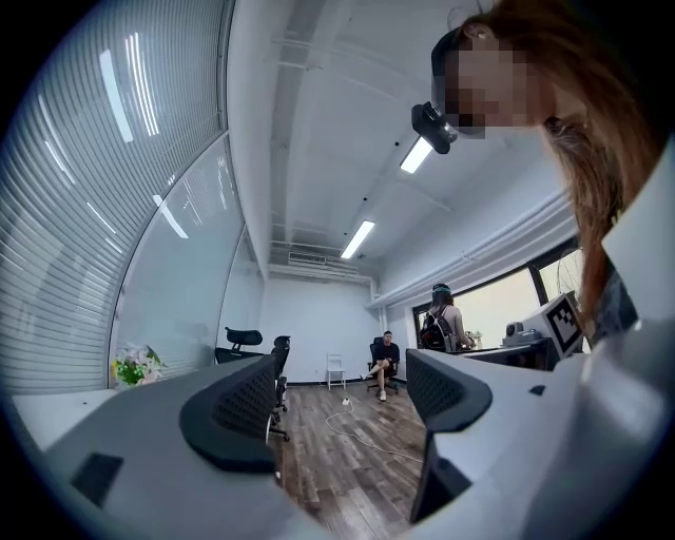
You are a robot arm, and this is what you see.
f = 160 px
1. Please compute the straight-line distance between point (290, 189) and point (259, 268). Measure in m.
About 1.55 m.
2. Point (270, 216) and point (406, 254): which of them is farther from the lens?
Point (406, 254).
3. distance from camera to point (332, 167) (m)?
About 2.14 m.
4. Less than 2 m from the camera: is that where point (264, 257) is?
No.
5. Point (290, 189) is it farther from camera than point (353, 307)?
No.
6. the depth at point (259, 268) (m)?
About 2.85 m.
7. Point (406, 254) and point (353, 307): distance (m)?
About 1.97 m.
